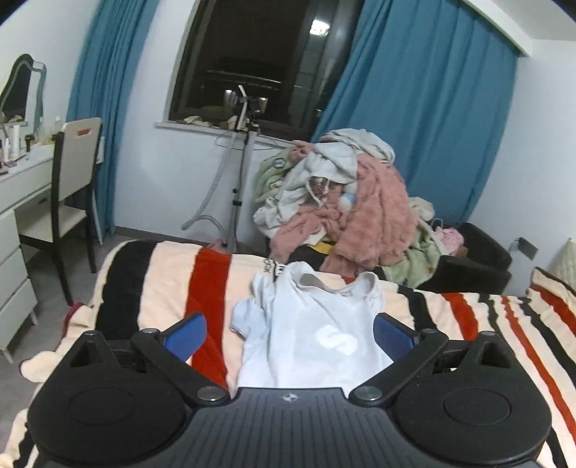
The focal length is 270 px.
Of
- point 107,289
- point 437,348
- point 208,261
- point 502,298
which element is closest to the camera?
point 437,348

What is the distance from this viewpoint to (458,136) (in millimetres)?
1573

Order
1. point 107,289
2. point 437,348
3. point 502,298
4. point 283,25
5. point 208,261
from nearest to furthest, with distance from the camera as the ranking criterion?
1. point 437,348
2. point 107,289
3. point 208,261
4. point 502,298
5. point 283,25

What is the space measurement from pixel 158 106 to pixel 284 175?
0.973 meters

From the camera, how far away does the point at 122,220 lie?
1694 millimetres

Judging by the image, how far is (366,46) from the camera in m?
1.245

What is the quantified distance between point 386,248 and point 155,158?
1.514 metres

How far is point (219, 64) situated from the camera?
1399 millimetres

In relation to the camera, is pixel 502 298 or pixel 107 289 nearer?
pixel 107 289

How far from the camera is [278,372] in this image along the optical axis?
426 mm

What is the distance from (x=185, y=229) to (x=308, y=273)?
131.6 cm

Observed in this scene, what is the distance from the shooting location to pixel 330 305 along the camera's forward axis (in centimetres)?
64.4

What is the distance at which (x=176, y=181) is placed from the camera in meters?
1.615

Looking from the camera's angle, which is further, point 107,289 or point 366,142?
point 366,142

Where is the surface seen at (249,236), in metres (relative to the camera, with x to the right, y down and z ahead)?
(-0.260, -0.084, 1.673)

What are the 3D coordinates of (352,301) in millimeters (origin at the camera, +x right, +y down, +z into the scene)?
(156, 130, 666)

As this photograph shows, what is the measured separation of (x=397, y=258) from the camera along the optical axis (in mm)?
1324

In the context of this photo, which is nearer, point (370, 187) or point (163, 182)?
point (370, 187)

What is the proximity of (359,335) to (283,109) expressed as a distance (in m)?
1.551

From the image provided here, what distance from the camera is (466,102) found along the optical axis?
144.3 centimetres

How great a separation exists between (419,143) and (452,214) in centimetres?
68.4

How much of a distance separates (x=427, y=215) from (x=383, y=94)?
0.843 m

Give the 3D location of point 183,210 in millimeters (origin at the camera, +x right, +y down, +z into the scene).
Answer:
(-735, -273, 1711)
